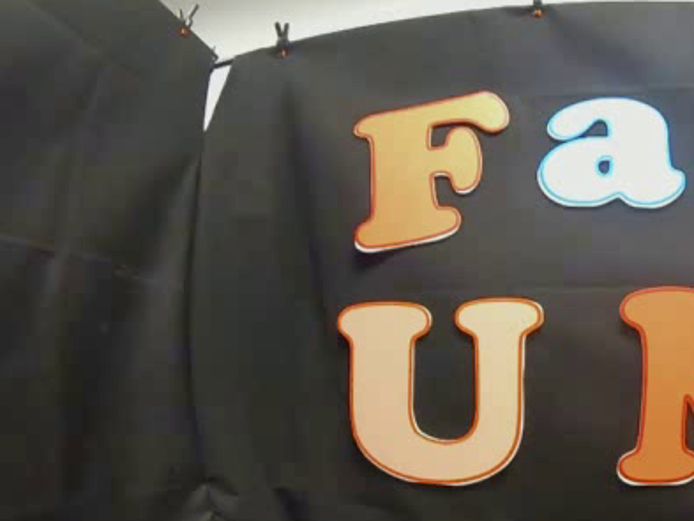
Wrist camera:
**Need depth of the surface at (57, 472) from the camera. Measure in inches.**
The depth is 24.9 inches.

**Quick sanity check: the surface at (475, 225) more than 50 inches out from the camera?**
Nope

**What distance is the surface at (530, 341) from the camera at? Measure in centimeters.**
It's 77.2 centimeters away.

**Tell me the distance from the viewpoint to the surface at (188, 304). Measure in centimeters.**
Approximately 100.0 centimeters.

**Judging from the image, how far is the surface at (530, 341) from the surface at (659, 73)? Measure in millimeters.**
605 millimeters or so.

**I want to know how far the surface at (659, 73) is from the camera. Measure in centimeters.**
Its depth is about 85.4 centimeters.

